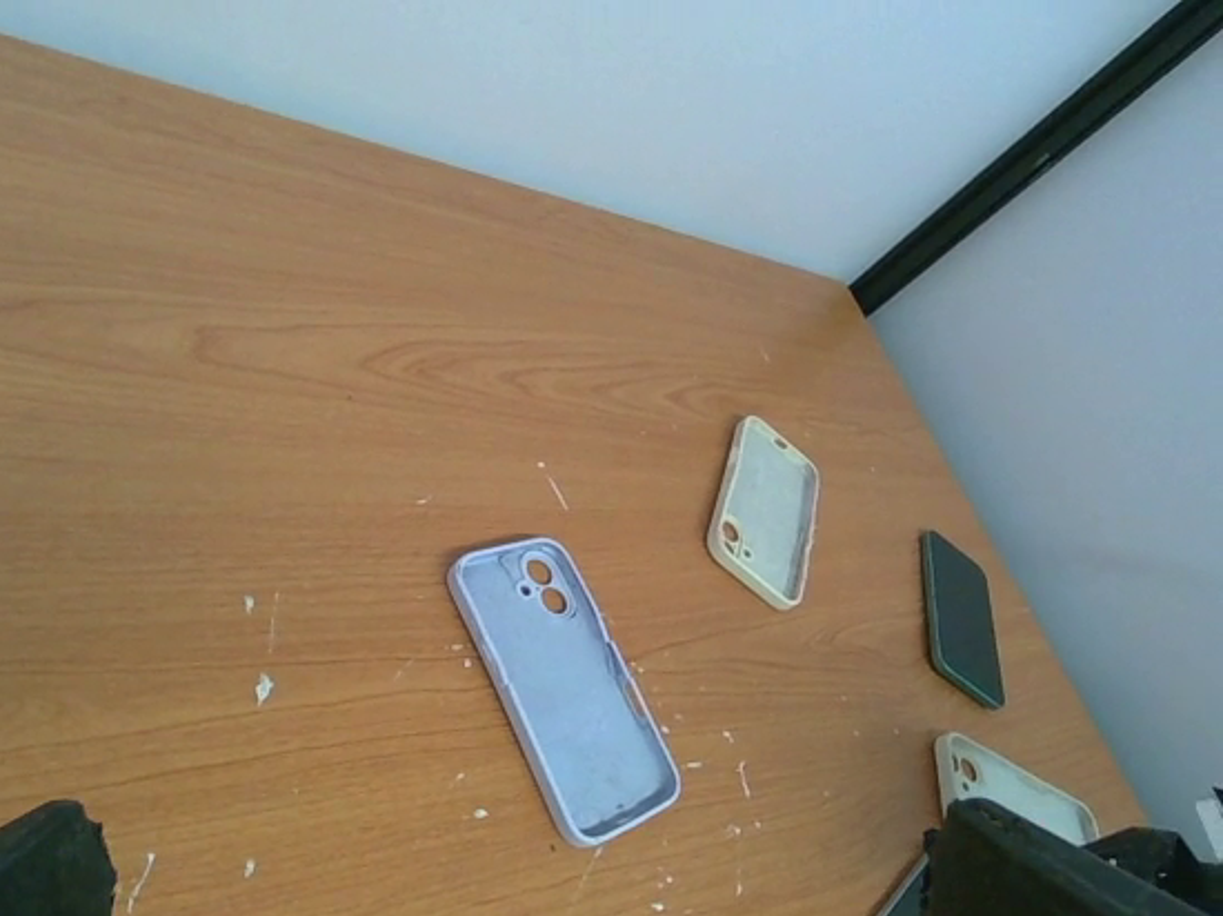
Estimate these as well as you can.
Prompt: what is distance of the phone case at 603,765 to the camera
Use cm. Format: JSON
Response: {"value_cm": 42.4}

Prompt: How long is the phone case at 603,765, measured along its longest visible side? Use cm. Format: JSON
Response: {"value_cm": 15.4}

